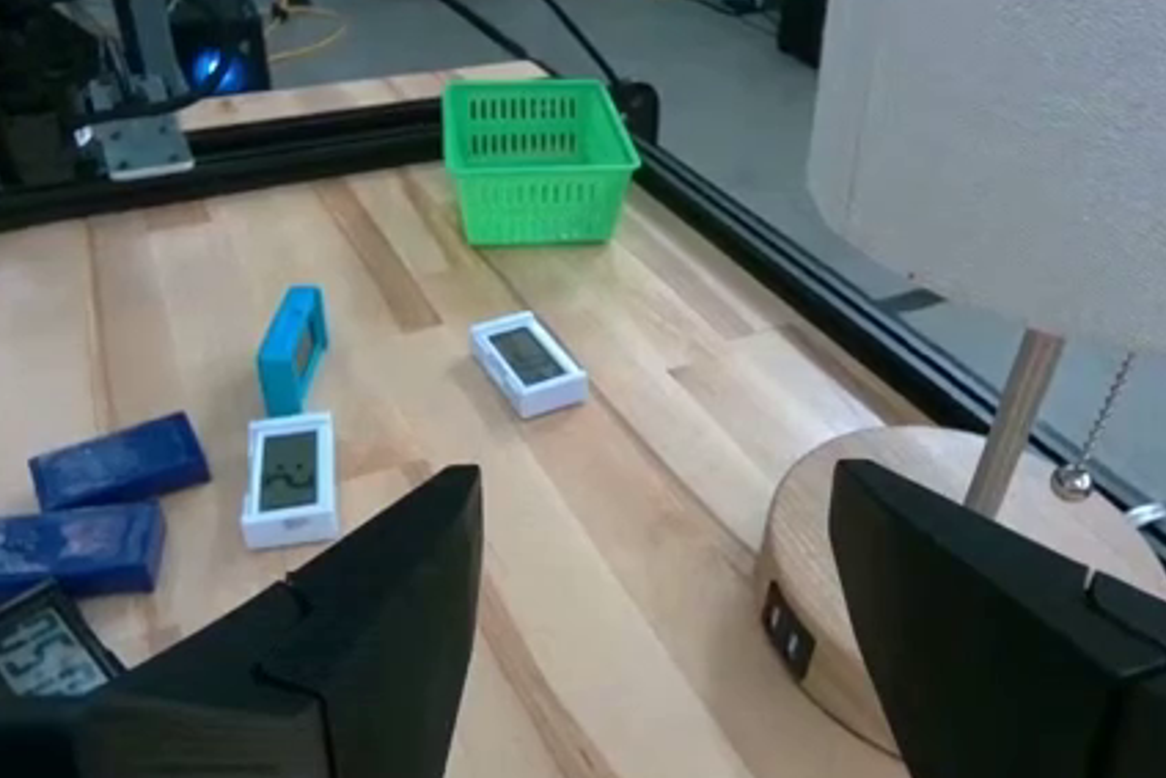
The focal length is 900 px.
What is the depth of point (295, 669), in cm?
6.0
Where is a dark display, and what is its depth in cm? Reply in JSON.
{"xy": [290, 449], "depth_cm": 37.6}
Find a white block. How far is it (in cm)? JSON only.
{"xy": [303, 520], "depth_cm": 34.6}
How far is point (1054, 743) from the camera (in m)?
0.07
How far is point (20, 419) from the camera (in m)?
0.41
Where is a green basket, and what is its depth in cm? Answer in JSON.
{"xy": [565, 199], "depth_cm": 53.4}
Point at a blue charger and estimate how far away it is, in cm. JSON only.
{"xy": [298, 339], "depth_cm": 41.4}
